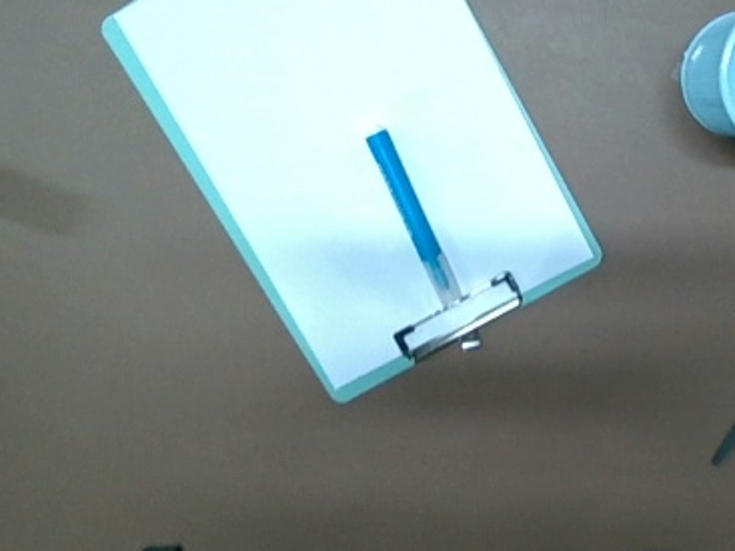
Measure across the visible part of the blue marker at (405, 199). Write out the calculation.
True size ≈ 12.7 cm
Edges: (376, 135), (453, 303)
Apparent size = √((453 − 376)² + (303 − 135)²) = 185 px
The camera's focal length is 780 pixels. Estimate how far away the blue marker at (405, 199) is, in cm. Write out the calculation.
Depth = focal length × true size / apparent size = 780 × 12.7 / 185 = 53.5 cm
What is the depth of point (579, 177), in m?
0.533
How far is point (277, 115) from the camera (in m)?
0.527
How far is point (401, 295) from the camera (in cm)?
55.1
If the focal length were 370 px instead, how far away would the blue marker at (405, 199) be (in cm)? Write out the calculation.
Depth = focal length × true size / apparent size = 370 × 12.7 / 185 = 25.4 cm
